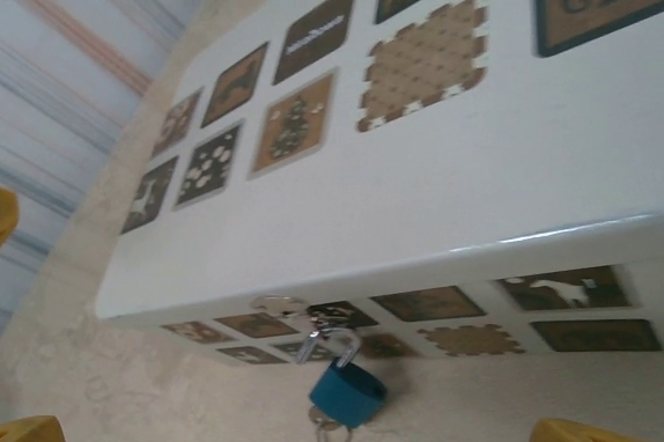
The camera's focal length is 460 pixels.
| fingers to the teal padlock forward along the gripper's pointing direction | 7 centimeters |
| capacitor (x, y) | not in the image |
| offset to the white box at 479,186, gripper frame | 4 centimeters right, 4 centimeters up, 3 centimeters forward |
